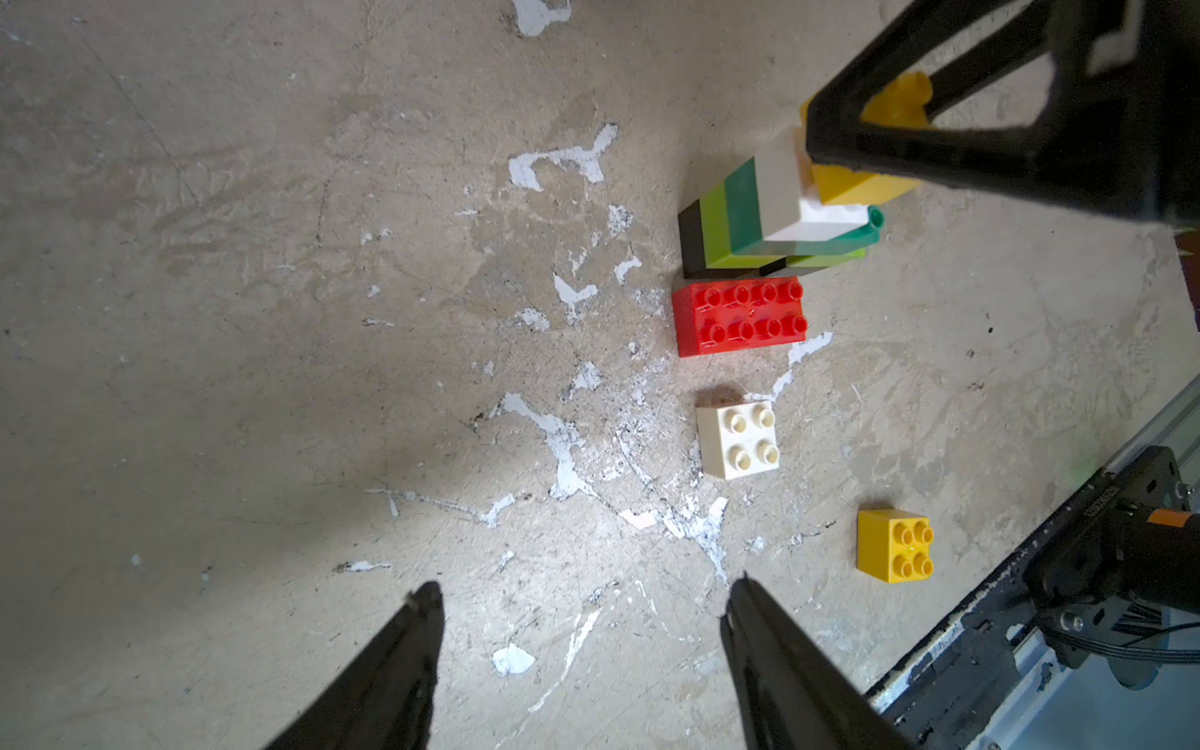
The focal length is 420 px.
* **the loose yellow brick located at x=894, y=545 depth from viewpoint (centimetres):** 22.8
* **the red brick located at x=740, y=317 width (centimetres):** 3.1
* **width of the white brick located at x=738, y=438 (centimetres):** 3.7
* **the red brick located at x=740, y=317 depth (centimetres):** 20.4
